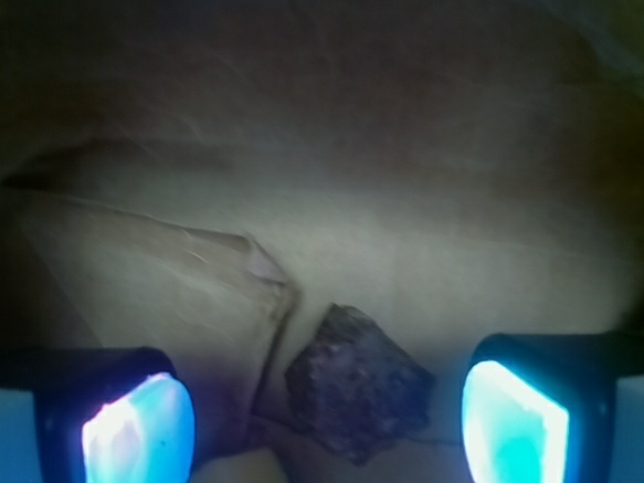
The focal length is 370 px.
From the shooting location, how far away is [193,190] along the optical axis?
0.104 m

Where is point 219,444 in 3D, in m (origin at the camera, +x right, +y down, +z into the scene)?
(-0.029, 0.057, 0.098)

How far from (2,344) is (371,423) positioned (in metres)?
0.106

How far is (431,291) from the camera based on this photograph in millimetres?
109

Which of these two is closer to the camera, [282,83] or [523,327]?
[282,83]

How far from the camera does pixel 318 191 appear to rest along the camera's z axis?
0.108 metres

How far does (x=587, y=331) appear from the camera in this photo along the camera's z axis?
0.365 feet

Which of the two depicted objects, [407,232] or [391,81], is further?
[407,232]

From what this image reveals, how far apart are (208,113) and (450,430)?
0.112 m

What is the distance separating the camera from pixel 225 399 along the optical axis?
0.100m

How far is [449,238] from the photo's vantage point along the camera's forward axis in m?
0.111

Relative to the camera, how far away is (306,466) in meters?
0.100

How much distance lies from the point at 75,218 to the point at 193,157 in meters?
0.039

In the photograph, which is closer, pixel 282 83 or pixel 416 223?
pixel 282 83

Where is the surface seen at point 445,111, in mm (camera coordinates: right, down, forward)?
(33, -35, 97)

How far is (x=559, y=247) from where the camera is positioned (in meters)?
0.114

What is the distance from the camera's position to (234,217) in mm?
105

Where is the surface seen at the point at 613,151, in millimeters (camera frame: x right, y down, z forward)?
(83, -26, 100)

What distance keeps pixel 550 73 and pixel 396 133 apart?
4.0cm

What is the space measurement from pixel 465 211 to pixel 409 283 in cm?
2.8
